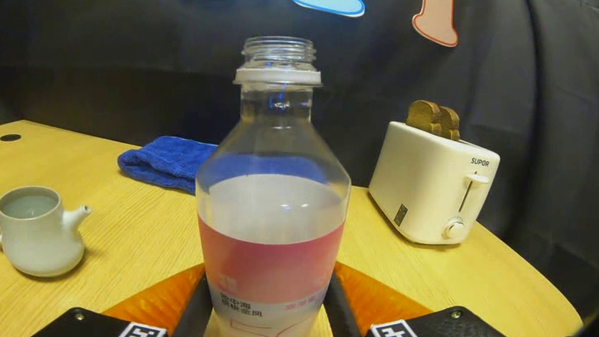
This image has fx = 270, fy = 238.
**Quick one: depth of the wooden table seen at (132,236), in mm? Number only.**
221

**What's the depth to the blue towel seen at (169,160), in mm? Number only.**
360

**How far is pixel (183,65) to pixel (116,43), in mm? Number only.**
169

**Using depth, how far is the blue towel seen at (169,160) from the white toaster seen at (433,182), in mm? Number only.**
374

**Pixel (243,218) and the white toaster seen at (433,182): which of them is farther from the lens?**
white toaster seen at (433,182)

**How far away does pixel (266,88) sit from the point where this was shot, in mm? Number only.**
79

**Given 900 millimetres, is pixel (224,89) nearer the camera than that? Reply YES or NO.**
YES.

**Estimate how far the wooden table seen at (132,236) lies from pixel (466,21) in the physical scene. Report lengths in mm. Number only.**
846

